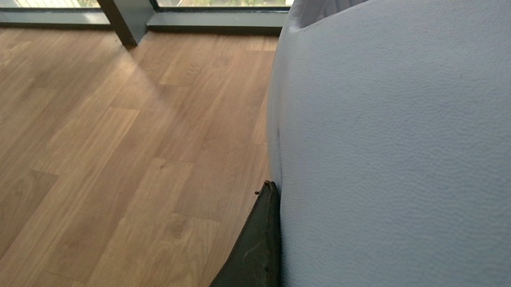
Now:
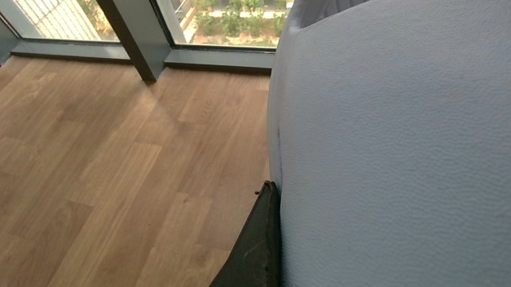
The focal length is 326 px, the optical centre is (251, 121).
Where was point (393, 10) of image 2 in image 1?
on the gripper
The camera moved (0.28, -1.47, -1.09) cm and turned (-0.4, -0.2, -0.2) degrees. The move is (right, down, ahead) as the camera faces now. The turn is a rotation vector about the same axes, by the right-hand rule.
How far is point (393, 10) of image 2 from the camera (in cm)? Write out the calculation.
Same point in image 1: it moves with the camera, so can't triangulate
Depth: about 7.5 cm
